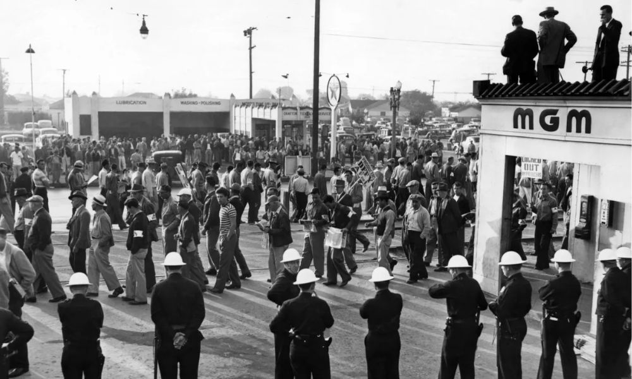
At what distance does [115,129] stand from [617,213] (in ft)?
140

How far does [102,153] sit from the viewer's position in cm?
3020

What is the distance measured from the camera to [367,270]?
44.8 ft

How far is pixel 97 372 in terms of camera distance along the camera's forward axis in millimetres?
6980

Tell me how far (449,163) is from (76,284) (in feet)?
51.2

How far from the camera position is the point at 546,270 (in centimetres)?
1373

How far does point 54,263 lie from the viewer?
13.7 meters

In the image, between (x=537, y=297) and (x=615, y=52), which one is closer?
(x=615, y=52)

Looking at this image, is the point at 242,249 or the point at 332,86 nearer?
the point at 242,249

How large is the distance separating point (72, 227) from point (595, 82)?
27.4 feet

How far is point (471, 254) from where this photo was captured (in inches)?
510

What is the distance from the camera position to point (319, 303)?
711 centimetres

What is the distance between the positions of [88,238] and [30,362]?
3.05 metres

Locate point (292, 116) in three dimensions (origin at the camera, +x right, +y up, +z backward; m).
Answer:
(-1.34, 4.14, -38.81)

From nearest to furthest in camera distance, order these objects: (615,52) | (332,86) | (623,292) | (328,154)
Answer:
(623,292)
(615,52)
(332,86)
(328,154)

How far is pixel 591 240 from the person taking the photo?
12.3 metres

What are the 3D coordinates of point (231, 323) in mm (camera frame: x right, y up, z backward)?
(-1266, -2014, -10266)

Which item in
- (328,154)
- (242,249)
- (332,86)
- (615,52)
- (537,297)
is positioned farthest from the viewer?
(328,154)

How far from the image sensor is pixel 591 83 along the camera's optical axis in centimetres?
946

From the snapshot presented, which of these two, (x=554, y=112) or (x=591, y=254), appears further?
(x=591, y=254)

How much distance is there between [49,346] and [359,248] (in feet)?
26.2

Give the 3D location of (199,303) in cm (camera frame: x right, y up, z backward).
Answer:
(-125, -122, -731)

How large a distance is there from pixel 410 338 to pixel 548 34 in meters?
5.29
